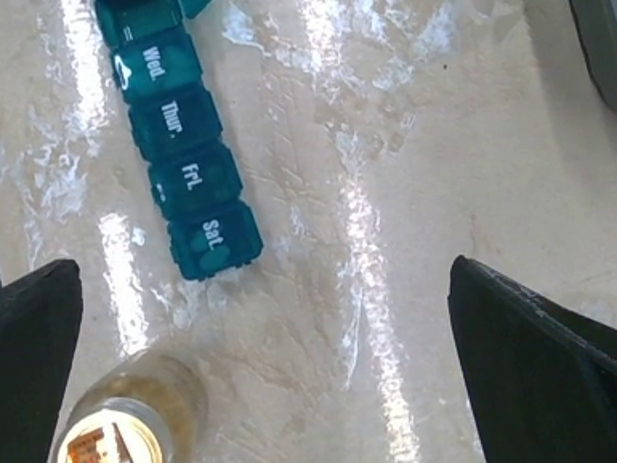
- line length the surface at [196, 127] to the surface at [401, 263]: 120 millimeters
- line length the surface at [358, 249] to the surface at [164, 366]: 108 millimeters
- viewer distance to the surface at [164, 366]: 291 millimeters
